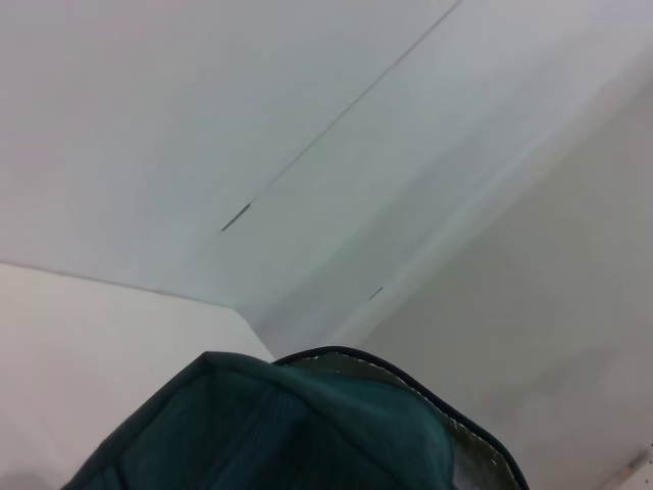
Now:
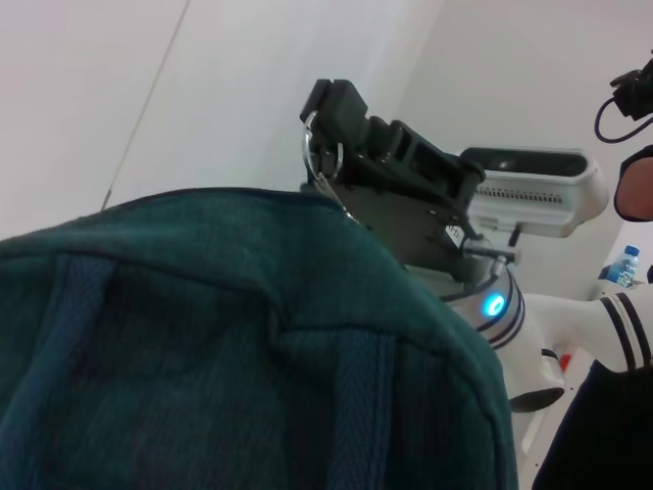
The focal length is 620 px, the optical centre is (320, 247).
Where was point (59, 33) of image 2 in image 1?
[272, 70]
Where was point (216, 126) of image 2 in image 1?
[358, 176]
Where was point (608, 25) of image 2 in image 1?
out of view
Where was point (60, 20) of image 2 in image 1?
[278, 60]
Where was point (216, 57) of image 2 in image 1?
[389, 120]
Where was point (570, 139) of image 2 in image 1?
out of view
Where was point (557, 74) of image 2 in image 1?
out of view
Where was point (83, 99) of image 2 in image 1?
[262, 128]
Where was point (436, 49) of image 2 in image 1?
[583, 160]
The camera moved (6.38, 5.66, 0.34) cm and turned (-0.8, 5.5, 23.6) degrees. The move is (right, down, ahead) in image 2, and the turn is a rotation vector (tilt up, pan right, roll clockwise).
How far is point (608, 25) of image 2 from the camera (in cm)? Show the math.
Same point in image 1: out of view, so can't triangulate
Depth by eye ~ 156.0 cm
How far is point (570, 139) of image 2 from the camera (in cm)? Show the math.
Same point in image 1: out of view, so can't triangulate
Depth by eye ~ 157.6 cm
